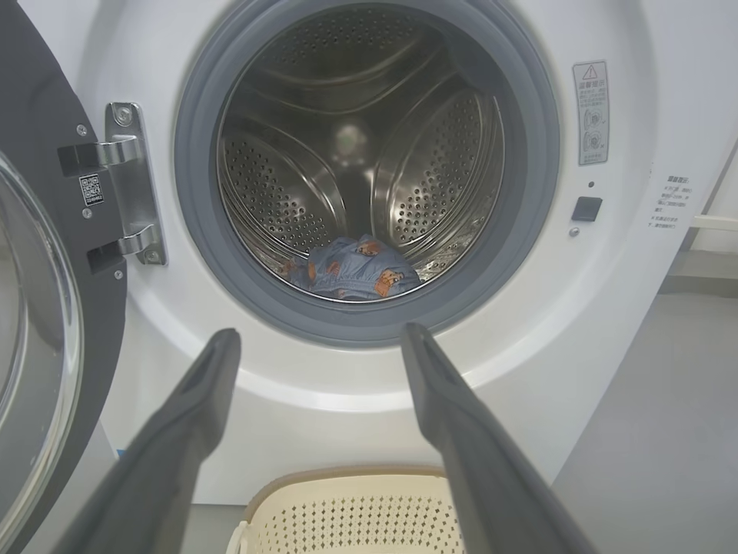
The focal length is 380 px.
point x=303, y=411 camera distance = 16 inches
viewer distance to point x=377, y=355 = 16 inches
deeper of point x=327, y=278 and point x=564, y=199 = point x=327, y=278
the cream basket seen at x=347, y=511 distance from viewpoint = 18 inches
